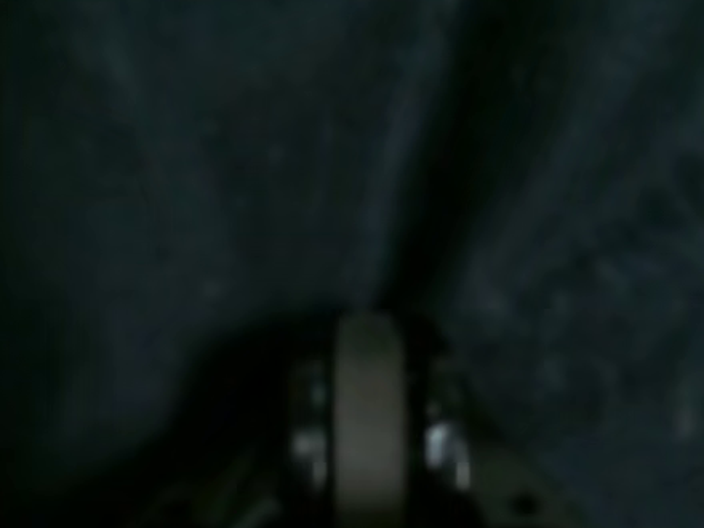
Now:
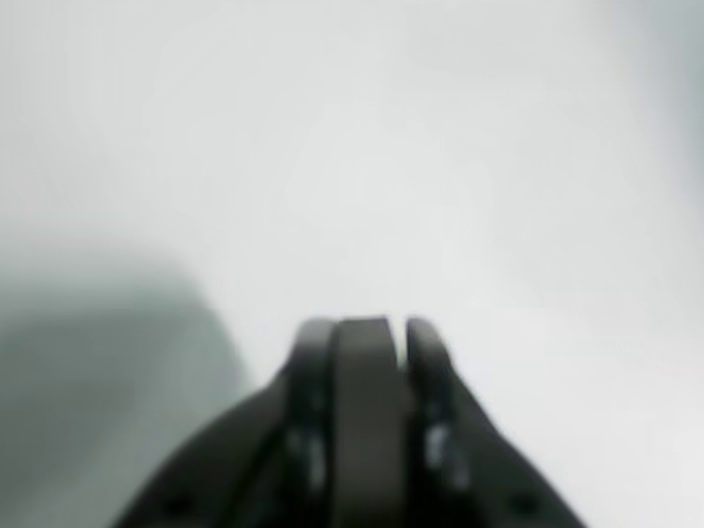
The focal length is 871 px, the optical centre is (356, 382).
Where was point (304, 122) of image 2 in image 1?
out of view
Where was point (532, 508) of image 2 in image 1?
on the gripper
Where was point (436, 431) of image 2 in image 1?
on the gripper
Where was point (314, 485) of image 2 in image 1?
on the gripper
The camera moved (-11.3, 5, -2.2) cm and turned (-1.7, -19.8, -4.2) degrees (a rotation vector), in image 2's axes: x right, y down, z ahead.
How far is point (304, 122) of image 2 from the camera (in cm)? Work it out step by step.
Match in image 1: out of view, so can't triangulate
Estimated depth ≈ 14.5 cm
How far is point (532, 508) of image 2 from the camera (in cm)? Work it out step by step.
Match in image 1: it moves with the camera, so can't triangulate
Estimated depth ≈ 8.5 cm
